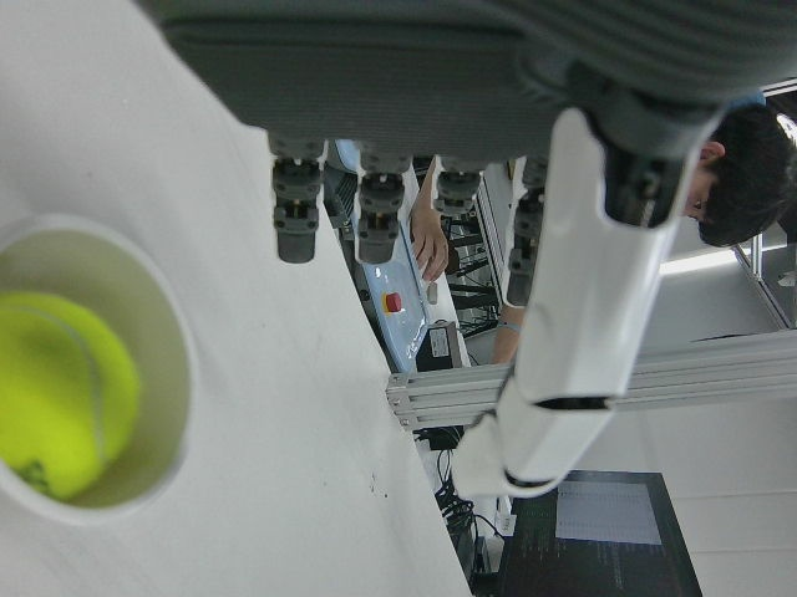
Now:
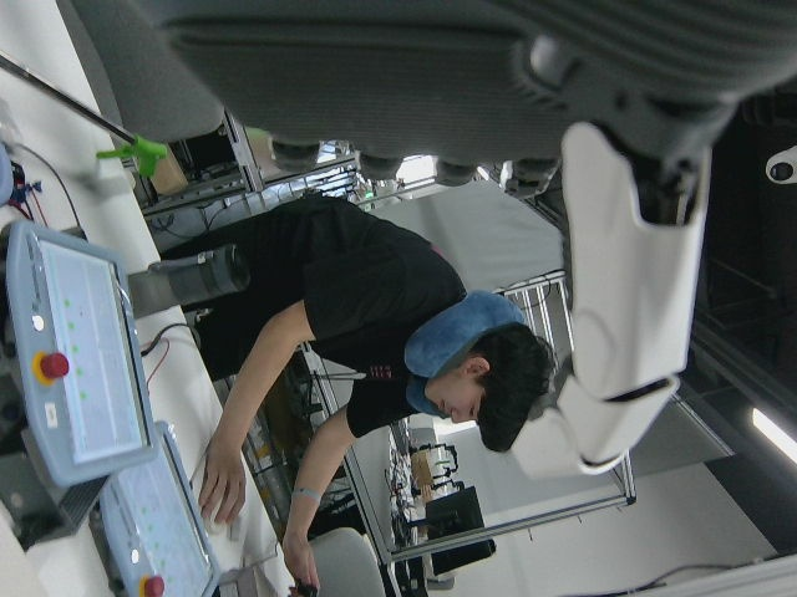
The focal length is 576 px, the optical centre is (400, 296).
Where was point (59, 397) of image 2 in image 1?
hidden
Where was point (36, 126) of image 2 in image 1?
out of view
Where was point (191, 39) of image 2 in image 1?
on the gripper
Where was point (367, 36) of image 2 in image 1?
on the gripper
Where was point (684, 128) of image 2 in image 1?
on the gripper
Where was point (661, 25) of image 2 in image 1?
on the gripper
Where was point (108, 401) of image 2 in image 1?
hidden
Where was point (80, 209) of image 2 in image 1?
out of view
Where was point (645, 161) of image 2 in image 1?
on the gripper
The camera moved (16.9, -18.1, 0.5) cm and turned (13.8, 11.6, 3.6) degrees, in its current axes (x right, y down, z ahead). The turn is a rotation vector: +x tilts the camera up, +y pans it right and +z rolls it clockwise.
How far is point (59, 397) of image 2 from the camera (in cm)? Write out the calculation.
In image 1: hidden, so can't triangulate
Depth ~ 63.0 cm
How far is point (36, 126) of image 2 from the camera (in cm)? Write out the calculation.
In image 1: out of view, so can't triangulate
Depth ~ 86.5 cm
